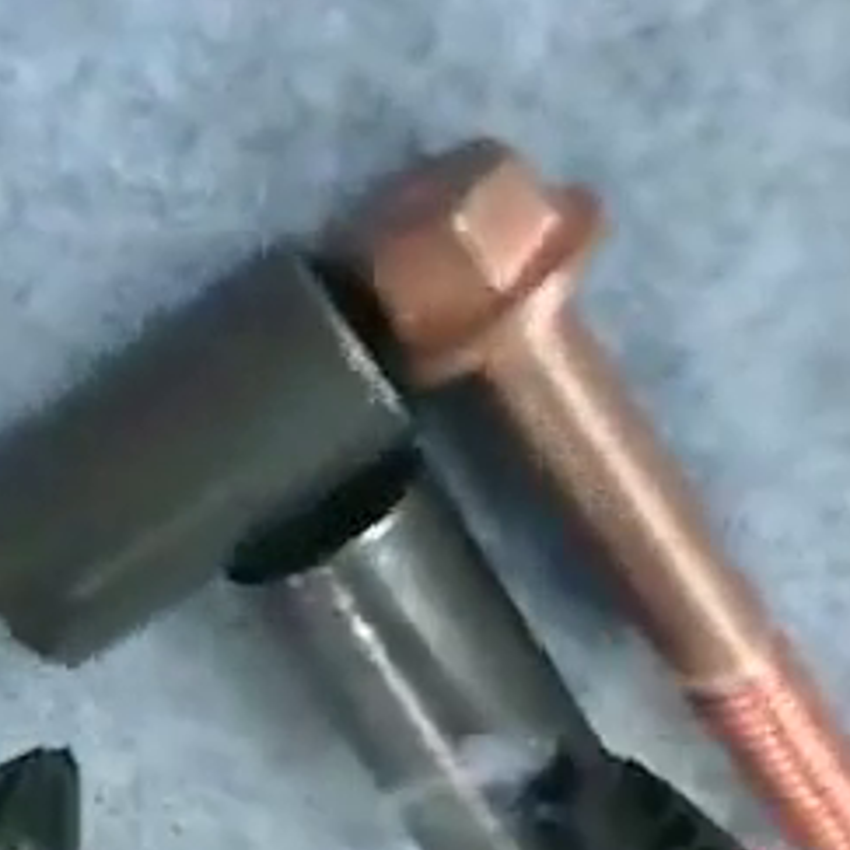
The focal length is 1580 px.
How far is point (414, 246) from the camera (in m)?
0.116
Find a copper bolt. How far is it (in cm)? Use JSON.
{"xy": [466, 246], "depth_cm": 11.4}
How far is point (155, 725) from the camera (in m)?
0.143
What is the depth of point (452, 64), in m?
0.122
